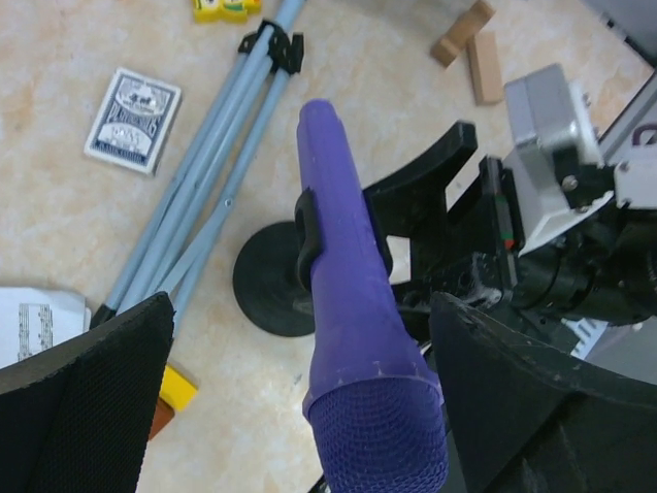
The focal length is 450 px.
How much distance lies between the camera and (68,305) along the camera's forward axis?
381 millimetres

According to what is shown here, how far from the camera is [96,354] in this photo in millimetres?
91

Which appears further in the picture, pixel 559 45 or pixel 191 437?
pixel 559 45

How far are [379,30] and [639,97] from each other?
31.9 centimetres

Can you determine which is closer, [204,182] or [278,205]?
[204,182]

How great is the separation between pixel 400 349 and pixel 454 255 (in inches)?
4.87

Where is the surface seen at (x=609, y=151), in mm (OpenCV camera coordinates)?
(317, -108, 521)

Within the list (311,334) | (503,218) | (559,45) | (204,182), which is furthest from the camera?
(559,45)

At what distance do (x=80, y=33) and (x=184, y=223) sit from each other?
0.229m

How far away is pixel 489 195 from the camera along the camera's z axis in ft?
0.787

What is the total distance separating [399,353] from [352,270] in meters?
0.047

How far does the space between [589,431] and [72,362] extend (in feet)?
0.300

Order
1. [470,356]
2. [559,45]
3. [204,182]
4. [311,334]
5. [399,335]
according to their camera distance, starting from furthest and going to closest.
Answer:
[559,45] → [311,334] → [204,182] → [399,335] → [470,356]

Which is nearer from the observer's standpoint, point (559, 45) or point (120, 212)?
point (120, 212)

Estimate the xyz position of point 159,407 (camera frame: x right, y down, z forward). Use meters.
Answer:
(-0.148, 0.141, 0.379)

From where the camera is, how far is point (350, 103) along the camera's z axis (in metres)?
0.474

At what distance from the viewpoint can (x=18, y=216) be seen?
0.395 meters

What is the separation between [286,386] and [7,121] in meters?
0.368

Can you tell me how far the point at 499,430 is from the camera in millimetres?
99

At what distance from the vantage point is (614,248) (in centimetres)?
24.7

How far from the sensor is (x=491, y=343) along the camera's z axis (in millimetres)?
103

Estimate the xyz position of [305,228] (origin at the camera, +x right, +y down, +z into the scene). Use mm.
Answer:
(-11, -9, 216)

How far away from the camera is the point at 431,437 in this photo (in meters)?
0.133
